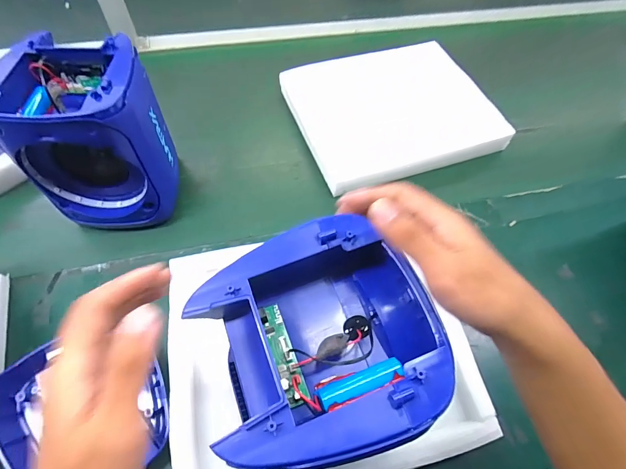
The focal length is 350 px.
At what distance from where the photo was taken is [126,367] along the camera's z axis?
19.8 cm

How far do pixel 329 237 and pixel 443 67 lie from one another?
62.7cm

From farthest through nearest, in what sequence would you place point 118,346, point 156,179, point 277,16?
1. point 277,16
2. point 156,179
3. point 118,346

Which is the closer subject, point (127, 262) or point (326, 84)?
point (127, 262)

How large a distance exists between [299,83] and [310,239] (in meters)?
0.513

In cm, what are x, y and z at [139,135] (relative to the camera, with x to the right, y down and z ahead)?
(-21.3, -12.0, 43.1)

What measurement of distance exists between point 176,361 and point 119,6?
711 millimetres

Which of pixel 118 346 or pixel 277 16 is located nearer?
pixel 118 346

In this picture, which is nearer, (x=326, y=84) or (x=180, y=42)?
(x=326, y=84)

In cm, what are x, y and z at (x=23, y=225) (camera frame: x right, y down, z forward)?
(-49.7, -1.5, 60.6)

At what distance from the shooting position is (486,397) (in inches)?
16.05

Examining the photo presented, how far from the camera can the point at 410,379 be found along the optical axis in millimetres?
234

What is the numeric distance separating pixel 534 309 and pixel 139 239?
1.708 ft

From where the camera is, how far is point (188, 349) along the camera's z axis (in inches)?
17.26

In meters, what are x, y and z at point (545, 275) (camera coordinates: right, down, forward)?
(0.414, 0.074, 0.627)

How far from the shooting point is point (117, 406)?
191mm

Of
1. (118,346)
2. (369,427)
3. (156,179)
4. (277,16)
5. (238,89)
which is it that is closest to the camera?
(118,346)

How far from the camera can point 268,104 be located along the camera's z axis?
2.353 ft

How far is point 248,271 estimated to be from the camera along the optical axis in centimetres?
27.5

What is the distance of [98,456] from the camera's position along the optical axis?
18.4 cm

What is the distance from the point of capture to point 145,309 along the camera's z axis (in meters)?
0.216

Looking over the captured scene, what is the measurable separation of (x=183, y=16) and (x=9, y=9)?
2.194 ft

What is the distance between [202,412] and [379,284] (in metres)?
0.271
